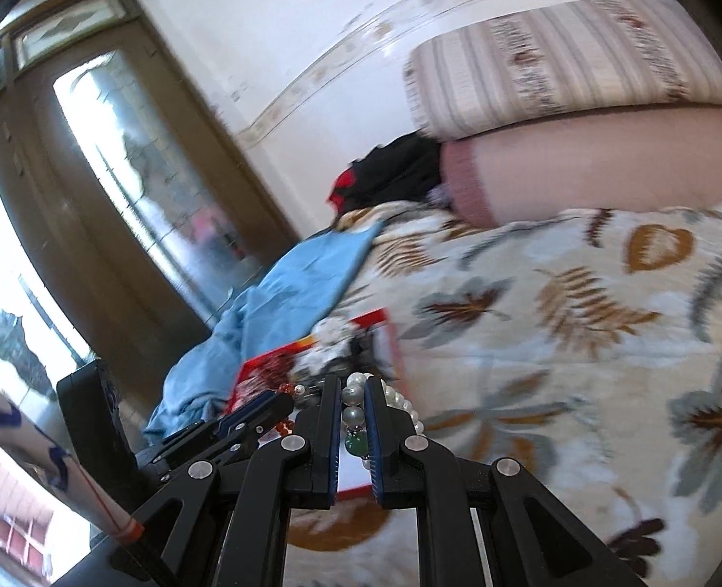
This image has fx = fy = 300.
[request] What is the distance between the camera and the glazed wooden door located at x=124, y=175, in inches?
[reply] ~32.3 in
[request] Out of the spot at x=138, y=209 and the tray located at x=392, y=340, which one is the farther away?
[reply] the spot at x=138, y=209
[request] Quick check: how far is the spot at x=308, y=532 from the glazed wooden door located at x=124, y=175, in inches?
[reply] ~49.7 in
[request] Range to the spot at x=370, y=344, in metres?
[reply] ~0.385 m
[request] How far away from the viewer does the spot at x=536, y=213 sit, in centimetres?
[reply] ~49.7 cm
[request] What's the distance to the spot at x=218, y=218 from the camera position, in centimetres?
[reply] ~111.8 cm
